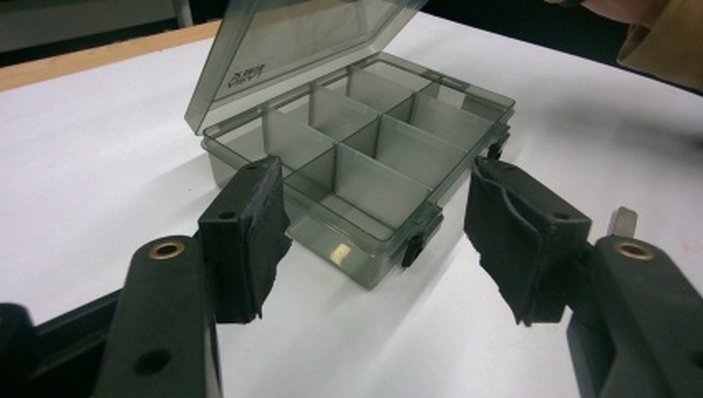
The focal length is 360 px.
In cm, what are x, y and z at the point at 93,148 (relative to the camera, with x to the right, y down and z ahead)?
(-18.3, -3.6, 25.4)

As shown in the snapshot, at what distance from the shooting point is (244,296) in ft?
0.259

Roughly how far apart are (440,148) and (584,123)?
0.227 m

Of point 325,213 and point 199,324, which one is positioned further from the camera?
point 325,213

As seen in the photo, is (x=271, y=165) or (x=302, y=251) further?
(x=302, y=251)

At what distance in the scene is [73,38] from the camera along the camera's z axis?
4.384 ft

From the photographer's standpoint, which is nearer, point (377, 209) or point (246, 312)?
point (246, 312)

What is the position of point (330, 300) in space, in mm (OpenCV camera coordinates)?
(-11, 52, 183)

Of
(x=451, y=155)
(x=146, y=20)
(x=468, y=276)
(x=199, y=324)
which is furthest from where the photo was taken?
(x=146, y=20)

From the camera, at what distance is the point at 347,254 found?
0.183m

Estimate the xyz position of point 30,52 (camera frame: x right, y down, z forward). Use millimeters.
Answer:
(-1140, -522, 1270)

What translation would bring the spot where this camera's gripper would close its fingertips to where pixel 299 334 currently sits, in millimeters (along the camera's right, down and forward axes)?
(-29, 68, 60)

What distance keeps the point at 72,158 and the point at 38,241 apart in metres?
0.076

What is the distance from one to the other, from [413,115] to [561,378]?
0.195 metres

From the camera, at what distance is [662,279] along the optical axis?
60 millimetres

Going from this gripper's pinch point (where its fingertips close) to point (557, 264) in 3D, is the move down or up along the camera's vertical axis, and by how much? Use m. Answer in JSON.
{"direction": "down", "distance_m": 0.019}

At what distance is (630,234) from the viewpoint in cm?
23.6

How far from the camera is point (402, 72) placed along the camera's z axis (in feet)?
1.059

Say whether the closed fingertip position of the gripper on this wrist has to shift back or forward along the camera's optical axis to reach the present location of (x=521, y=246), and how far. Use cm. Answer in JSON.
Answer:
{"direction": "back", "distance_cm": 2.6}

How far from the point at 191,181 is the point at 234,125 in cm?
5.0

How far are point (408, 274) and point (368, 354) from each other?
0.052 meters

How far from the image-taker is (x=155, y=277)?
0.064 metres

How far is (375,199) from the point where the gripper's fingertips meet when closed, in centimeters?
11.2

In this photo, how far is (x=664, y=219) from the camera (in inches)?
10.11

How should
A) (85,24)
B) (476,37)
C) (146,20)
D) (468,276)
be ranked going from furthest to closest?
(146,20) → (85,24) → (476,37) → (468,276)

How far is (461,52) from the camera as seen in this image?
1.568 ft

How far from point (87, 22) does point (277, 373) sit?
5.558ft
